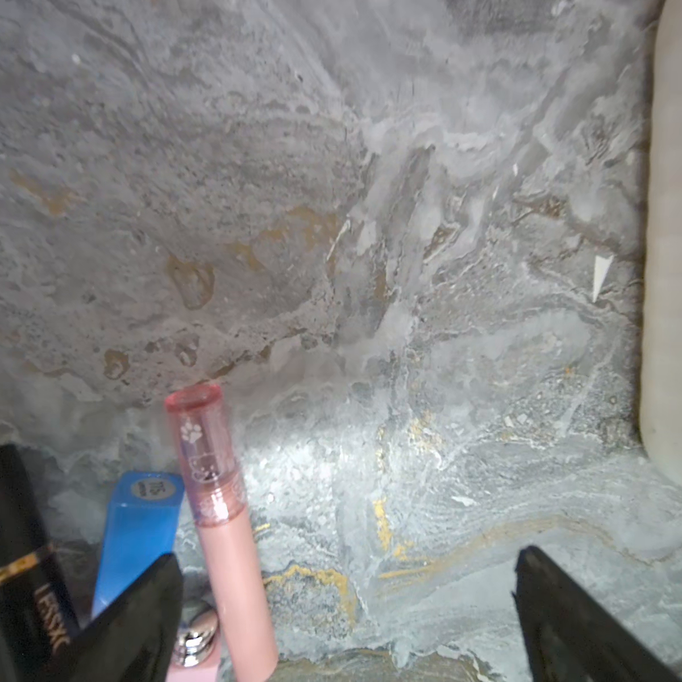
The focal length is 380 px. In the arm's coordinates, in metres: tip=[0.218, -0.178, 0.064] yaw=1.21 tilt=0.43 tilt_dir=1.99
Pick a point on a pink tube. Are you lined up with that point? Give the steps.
Pink tube: pixel (222, 531)
Going straight down, the gripper lands at: (308, 470)
Gap right in the image ≈ -0.030 m
Gap up in the image ≈ -0.008 m
Image right, in the arm's axes = (cos(yaw), sin(yaw)) = (cos(1.21), sin(1.21)) = (0.353, 0.936)
Image up, in the arm's axes = (-sin(yaw), cos(yaw)) = (-0.936, 0.353)
Move = gap right × image right + gap up × image up = -0.030 × (0.353, 0.936) + (-0.008) × (-0.936, 0.353) = (-0.003, -0.031) m
Goal = tip + move = (0.218, -0.178) + (-0.003, -0.031) = (0.215, -0.209) m
Distance to move = √((-0.003)² + (-0.031)²) = 0.031 m
Lined up (within 0.02 m)? 0.031 ≥ 0.02, so no
